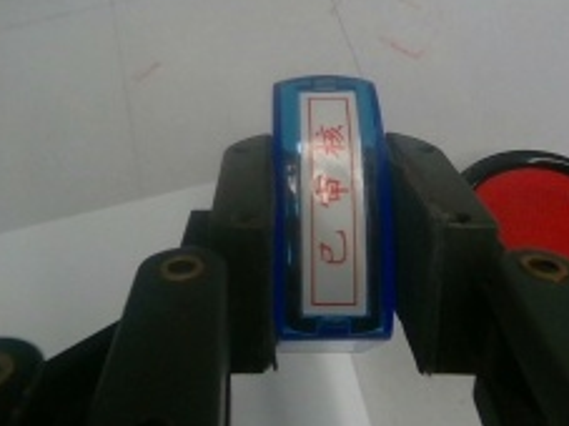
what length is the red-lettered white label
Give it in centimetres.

3.7 centimeters

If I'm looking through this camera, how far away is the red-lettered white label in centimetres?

9.3 centimeters

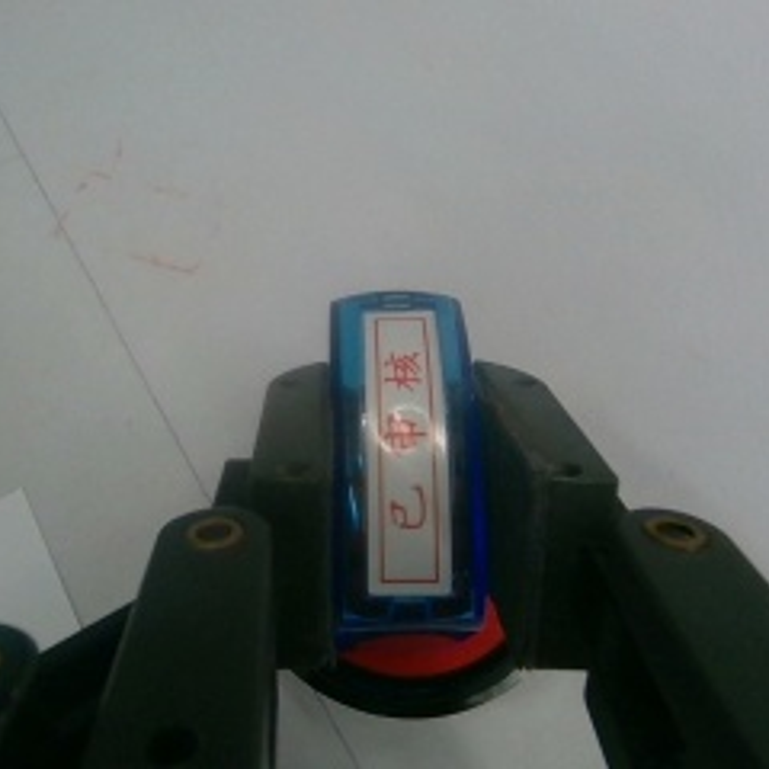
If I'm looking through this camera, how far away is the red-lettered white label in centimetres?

9.2 centimeters

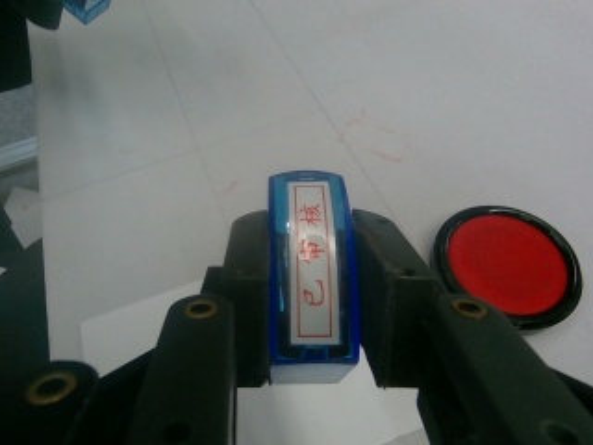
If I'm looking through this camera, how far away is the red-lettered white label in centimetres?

9.2 centimeters

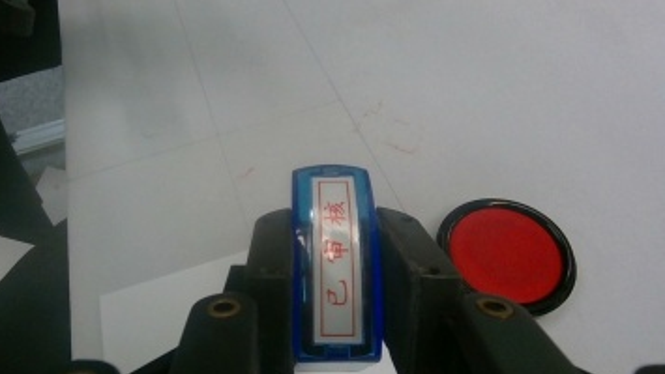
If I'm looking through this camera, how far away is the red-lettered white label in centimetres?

9.3 centimeters

